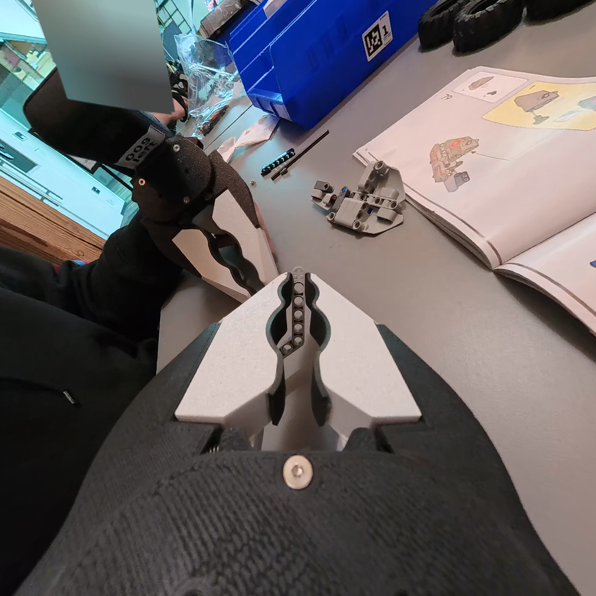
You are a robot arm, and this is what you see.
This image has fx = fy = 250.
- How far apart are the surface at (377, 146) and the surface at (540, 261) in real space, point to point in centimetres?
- 19.4 centimeters
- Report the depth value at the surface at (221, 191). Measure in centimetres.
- 20.4 centimeters
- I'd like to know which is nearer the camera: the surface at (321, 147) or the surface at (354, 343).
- the surface at (354, 343)
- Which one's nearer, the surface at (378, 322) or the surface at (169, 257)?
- the surface at (378, 322)
